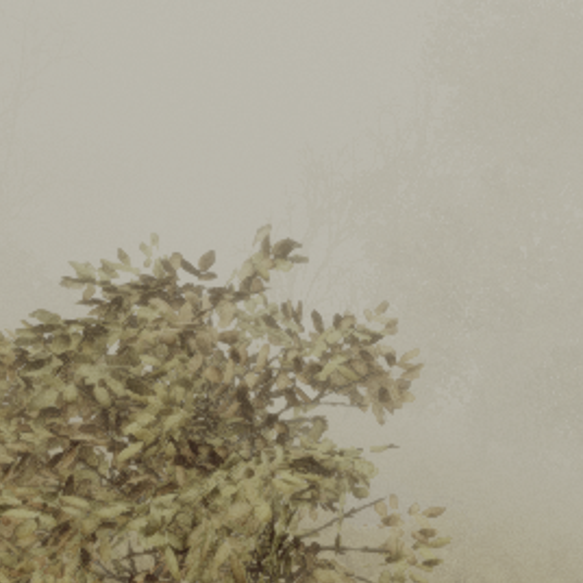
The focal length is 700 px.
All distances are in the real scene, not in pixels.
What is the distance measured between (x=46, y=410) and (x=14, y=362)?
0.34 meters

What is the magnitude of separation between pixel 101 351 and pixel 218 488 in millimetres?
1206

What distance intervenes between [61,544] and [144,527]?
1.19 meters

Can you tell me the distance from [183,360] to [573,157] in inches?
1033

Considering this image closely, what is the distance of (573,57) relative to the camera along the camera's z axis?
2314cm

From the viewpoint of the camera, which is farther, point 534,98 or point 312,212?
point 312,212

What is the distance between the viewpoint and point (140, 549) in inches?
310

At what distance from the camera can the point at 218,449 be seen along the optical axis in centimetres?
396

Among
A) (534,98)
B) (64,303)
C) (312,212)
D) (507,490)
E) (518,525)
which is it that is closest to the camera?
(518,525)

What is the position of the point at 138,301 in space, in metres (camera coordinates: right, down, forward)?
(-0.85, 0.08, 4.26)

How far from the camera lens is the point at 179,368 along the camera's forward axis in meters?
4.69

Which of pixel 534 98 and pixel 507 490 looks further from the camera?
pixel 534 98

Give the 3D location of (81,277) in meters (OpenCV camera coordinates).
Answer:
(-1.17, -0.05, 4.36)

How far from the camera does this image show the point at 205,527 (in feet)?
11.2

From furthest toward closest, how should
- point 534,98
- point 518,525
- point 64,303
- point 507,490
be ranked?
point 64,303 → point 534,98 → point 507,490 → point 518,525

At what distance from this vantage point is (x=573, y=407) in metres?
20.5

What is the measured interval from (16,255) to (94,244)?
2993 cm

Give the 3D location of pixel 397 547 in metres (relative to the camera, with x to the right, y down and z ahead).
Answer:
(0.76, 1.86, 4.80)

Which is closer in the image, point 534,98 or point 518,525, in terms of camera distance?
point 518,525

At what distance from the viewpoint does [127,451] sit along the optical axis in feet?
12.4

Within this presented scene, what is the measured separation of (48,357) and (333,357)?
1696mm
